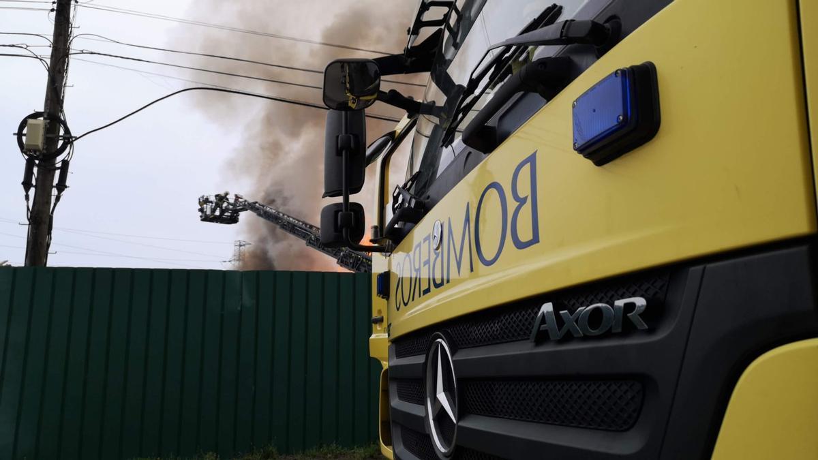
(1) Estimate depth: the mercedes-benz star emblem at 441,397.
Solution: ~2.67 m.
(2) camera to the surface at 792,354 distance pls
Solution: ~1.60 m.
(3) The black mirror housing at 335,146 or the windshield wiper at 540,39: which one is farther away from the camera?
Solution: The black mirror housing.
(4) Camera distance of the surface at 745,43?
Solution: ~1.68 m.
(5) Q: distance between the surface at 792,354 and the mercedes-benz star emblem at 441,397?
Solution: ~1.31 m.
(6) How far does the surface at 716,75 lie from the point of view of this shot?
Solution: ~1.73 m.
